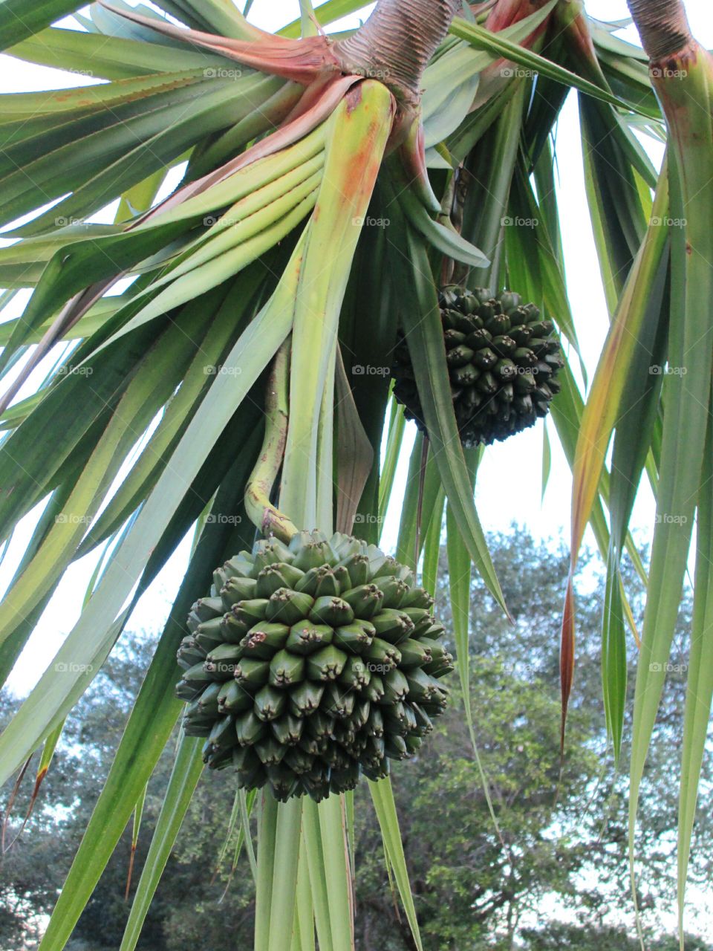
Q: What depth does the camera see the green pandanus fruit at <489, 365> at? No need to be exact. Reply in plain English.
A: It's about 5 ft away.
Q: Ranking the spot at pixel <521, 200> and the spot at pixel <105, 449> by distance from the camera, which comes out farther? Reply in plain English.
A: It's the spot at pixel <521, 200>.
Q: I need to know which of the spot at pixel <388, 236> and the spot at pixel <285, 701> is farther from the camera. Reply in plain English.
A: The spot at pixel <388, 236>, it's more distant.
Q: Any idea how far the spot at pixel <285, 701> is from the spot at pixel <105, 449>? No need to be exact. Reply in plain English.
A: My estimate is 1 ft.
